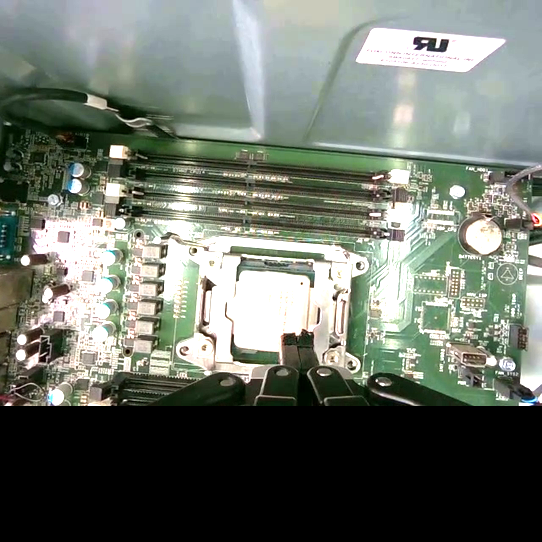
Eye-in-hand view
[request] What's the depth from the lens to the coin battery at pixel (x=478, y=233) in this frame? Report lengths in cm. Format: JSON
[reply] {"value_cm": 18.3}
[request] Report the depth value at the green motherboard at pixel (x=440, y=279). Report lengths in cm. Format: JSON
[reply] {"value_cm": 18.8}
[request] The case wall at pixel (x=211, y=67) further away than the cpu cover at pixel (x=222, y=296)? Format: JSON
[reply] {"value": false}
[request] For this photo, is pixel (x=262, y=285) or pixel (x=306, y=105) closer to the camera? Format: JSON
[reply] {"value": "pixel (x=306, y=105)"}
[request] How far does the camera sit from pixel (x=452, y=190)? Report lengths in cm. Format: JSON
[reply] {"value_cm": 19.0}
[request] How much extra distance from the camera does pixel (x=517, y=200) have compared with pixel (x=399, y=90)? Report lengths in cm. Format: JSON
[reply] {"value_cm": 6.8}
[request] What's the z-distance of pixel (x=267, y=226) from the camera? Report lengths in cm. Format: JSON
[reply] {"value_cm": 18.8}
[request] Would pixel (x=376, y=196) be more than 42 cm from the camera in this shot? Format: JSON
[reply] {"value": false}
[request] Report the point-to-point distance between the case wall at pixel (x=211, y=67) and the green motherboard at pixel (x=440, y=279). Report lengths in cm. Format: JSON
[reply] {"value_cm": 16.5}
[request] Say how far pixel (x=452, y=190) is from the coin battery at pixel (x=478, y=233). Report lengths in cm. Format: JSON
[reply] {"value_cm": 2.7}
